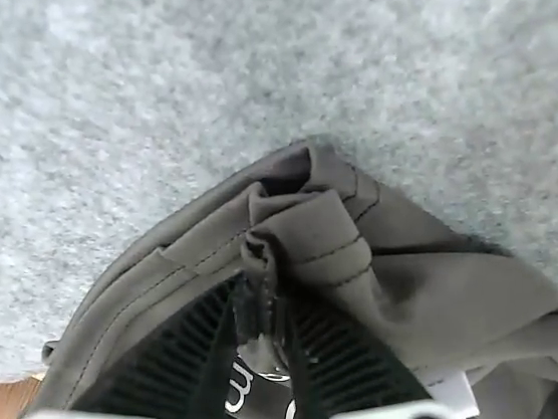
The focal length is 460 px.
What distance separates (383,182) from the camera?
0.373 feet

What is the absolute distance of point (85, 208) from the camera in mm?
134

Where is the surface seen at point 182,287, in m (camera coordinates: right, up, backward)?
(-0.030, -0.024, -0.143)

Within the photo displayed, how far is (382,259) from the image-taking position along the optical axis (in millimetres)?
122

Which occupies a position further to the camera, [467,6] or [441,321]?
[441,321]

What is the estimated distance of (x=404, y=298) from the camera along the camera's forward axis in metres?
0.118

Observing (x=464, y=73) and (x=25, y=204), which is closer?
(x=464, y=73)

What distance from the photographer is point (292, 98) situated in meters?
0.101

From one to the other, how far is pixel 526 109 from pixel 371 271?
5.0cm

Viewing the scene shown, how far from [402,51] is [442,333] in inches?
2.78

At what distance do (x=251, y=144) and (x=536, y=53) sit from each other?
63 millimetres

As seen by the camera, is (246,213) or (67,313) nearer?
(246,213)

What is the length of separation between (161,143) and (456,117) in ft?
0.230

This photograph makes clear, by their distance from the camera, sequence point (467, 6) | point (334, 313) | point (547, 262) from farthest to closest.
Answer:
point (547, 262), point (334, 313), point (467, 6)

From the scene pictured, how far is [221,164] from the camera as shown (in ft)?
0.382

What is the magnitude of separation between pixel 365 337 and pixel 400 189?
1.50 inches

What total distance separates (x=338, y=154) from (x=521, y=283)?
62mm

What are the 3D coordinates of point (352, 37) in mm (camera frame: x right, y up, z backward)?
(15, 34, -91)

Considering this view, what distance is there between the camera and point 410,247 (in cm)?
12.1

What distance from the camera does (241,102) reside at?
10.4 centimetres

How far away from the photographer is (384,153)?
4.32 inches

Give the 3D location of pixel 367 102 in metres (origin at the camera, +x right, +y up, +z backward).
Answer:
(0.020, 0.023, -0.101)

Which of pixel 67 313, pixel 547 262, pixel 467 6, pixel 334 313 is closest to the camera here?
pixel 467 6
